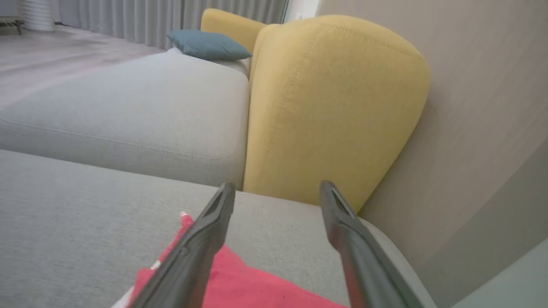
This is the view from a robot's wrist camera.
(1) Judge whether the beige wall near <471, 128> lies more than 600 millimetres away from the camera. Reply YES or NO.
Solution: NO.
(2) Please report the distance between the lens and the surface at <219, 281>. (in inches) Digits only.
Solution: 7.2
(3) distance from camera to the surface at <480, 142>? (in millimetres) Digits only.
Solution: 326
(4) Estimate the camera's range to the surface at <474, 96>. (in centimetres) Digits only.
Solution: 34.6
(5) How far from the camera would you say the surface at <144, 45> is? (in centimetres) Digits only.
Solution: 286.8
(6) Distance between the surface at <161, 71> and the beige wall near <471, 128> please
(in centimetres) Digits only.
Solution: 96.6
